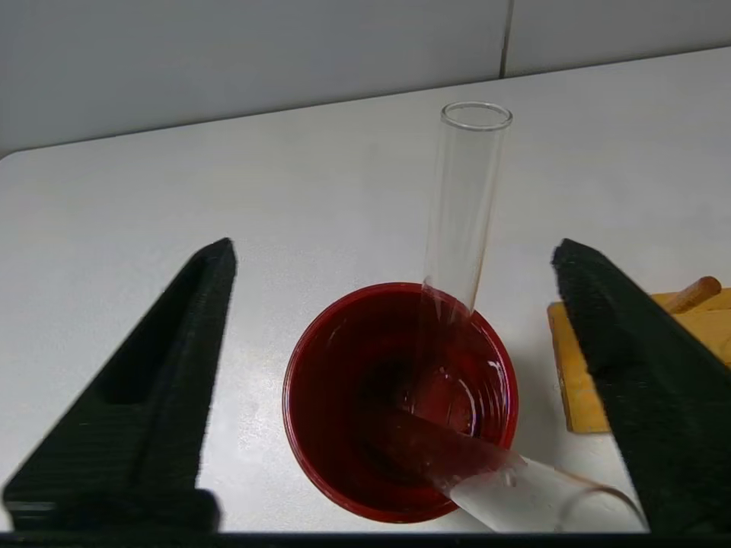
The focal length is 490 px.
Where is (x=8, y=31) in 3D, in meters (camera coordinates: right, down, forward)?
(-0.206, -0.140, 0.275)

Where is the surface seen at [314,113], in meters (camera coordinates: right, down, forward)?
(-0.035, -0.111, 0.336)

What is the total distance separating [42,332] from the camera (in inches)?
12.32

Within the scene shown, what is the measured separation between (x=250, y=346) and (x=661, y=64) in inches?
11.92

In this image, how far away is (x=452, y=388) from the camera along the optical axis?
0.241 meters

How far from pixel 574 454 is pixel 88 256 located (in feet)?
1.042

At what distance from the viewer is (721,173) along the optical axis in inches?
10.71

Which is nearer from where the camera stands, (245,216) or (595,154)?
(595,154)

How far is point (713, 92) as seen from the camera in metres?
0.290

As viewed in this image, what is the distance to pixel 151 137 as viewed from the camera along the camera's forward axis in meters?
0.355

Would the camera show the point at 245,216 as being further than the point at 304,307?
Yes

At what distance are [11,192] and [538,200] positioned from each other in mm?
376

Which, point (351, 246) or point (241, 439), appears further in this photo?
point (351, 246)

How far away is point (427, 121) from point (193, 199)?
0.164 meters

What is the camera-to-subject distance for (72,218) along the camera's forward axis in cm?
34.2

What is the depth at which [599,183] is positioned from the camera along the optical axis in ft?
0.925

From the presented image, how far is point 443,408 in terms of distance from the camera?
240 millimetres
